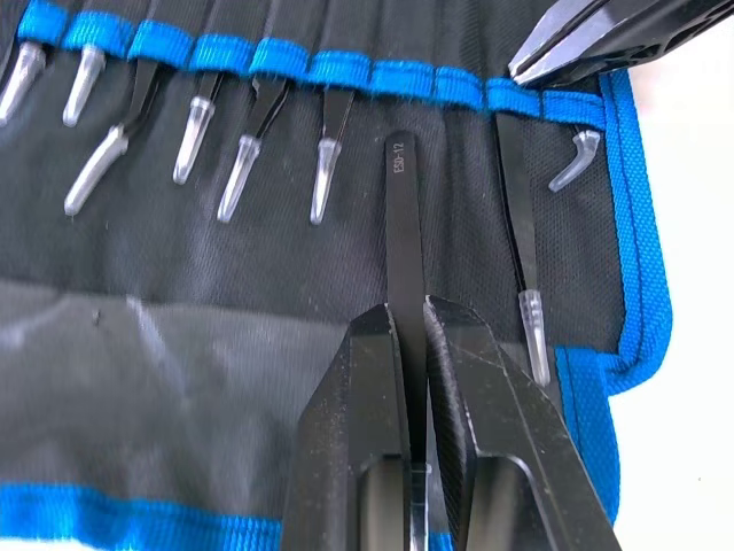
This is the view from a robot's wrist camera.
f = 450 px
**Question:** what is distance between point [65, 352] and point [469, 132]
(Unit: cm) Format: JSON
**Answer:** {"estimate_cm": 12.6}

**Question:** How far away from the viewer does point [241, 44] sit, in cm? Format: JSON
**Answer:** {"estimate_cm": 13.9}

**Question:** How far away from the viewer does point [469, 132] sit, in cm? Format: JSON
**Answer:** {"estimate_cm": 13.8}

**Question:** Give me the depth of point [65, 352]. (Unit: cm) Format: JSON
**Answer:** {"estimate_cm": 10.9}

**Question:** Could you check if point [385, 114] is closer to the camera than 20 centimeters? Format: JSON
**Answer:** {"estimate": true}

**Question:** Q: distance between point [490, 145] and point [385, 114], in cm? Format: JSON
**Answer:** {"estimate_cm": 3.3}

